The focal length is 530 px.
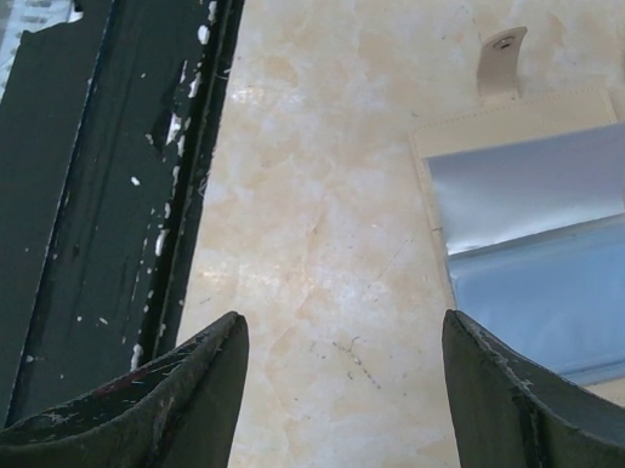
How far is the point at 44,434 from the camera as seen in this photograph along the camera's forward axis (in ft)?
0.227

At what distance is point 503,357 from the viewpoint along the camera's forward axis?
10.5cm

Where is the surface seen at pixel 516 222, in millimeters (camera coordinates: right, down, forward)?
(100, -6, 249)

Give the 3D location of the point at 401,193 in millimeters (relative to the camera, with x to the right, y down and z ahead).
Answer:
(47, -21, 274)

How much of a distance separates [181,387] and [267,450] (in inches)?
7.15

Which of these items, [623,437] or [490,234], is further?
[490,234]

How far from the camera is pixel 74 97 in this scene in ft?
1.041

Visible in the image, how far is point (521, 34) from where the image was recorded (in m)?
0.241

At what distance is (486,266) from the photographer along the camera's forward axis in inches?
9.69

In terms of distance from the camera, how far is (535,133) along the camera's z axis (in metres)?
0.266

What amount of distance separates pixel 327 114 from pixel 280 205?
5.7cm

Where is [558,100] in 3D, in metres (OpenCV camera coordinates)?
(0.130, -0.071, 0.267)

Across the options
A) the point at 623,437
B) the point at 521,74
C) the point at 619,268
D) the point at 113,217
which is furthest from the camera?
the point at 113,217

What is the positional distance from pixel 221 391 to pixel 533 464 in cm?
7.1

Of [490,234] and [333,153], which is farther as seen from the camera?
[333,153]

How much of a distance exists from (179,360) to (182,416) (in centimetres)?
1.5

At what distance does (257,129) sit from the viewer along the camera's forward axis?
0.298 m

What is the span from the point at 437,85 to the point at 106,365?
0.231 meters

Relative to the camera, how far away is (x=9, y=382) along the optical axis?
0.285 m

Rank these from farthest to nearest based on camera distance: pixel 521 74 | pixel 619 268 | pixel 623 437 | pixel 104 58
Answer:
pixel 104 58
pixel 521 74
pixel 619 268
pixel 623 437

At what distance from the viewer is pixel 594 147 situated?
0.729 ft

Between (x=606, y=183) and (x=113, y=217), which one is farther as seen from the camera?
(x=113, y=217)

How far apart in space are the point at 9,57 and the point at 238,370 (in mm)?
289
